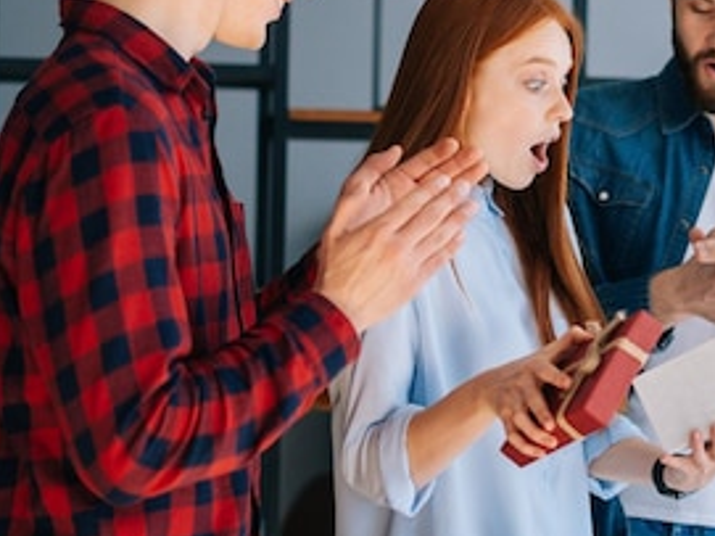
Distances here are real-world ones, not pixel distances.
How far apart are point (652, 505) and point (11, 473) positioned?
3.47 feet

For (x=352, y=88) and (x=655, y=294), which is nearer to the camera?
(x=655, y=294)

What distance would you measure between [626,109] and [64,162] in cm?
126

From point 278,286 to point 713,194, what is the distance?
0.80 meters

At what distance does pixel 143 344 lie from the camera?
5.24 ft

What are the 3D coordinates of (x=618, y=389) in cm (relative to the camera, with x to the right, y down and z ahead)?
(25, 12, 194)

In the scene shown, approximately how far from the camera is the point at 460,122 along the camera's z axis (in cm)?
219

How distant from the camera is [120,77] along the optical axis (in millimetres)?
1650

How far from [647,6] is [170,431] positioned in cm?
593

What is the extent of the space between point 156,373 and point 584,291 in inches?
31.5

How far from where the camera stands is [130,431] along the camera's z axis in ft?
5.20

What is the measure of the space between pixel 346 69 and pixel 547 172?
4858 millimetres

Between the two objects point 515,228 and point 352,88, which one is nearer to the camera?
point 515,228

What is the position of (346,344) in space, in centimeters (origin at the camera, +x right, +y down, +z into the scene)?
(-1, 7, 172)

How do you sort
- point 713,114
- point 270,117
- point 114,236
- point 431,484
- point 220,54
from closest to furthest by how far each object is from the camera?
point 114,236 → point 431,484 → point 713,114 → point 270,117 → point 220,54

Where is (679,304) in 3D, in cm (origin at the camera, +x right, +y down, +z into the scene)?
(38, 4, 238)

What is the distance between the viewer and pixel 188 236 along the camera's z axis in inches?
66.5

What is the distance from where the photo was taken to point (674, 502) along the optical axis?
2526mm

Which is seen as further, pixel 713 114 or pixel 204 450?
pixel 713 114

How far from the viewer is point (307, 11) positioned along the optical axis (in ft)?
23.4

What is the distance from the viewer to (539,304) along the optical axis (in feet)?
7.42

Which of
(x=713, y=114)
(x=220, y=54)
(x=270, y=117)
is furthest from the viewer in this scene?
(x=220, y=54)

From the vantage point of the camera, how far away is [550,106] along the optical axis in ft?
7.26
